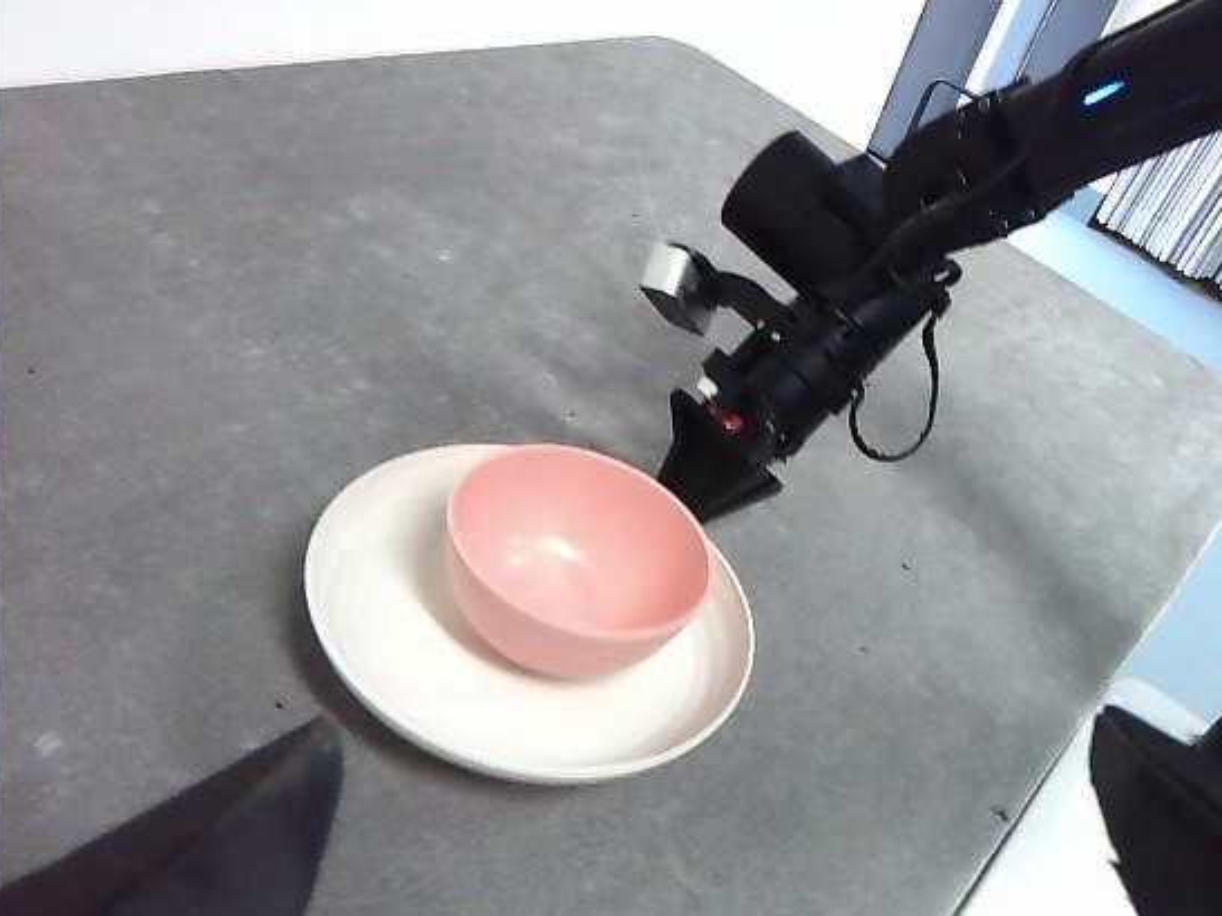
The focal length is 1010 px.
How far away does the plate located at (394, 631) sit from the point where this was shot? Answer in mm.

454 millimetres

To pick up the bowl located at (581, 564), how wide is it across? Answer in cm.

11.8 centimetres

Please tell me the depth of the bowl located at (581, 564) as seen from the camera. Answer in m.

0.503 metres

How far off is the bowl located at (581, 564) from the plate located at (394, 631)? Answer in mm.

95 millimetres

